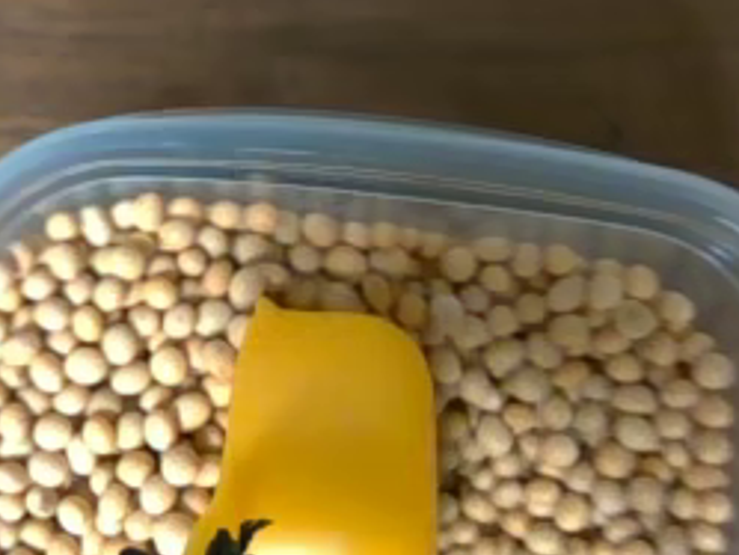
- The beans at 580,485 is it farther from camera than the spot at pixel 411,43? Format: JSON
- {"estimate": false}
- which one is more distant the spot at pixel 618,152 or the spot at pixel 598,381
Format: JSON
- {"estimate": "spot at pixel 618,152"}
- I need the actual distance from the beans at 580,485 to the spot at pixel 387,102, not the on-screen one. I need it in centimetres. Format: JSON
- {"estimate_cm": 10.0}
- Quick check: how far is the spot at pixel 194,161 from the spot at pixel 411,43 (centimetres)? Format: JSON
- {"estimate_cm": 9.2}
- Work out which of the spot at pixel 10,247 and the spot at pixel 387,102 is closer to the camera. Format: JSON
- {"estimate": "spot at pixel 10,247"}
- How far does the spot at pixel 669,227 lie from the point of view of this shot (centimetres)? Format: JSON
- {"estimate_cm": 17.6}
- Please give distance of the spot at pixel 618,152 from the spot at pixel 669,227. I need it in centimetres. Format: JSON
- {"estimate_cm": 7.3}
